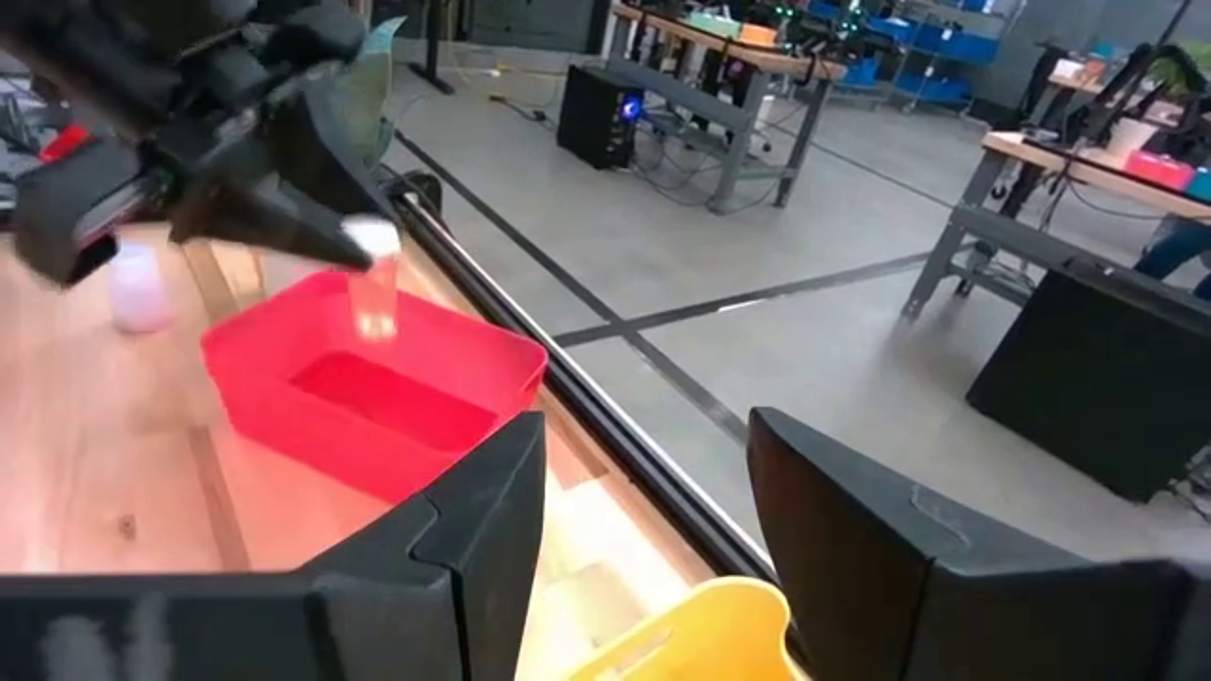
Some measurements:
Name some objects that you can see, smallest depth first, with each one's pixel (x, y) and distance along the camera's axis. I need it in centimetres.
1. yellow plastic bin: [729, 628], 28.7 cm
2. wooden workbench: [122, 454], 36.2 cm
3. red plastic bin: [292, 373], 44.3 cm
4. black computer tower: [1107, 371], 182.4 cm
5. pink plastic bin: [1170, 173], 191.9 cm
6. wooden workbench: [1011, 144], 212.1 cm
7. wooden workbench: [769, 61], 298.7 cm
8. black computer tower: [600, 110], 355.7 cm
9. blue storage bin: [977, 50], 507.1 cm
10. blue storage bin: [901, 33], 521.0 cm
11. blue storage bin: [928, 89], 550.7 cm

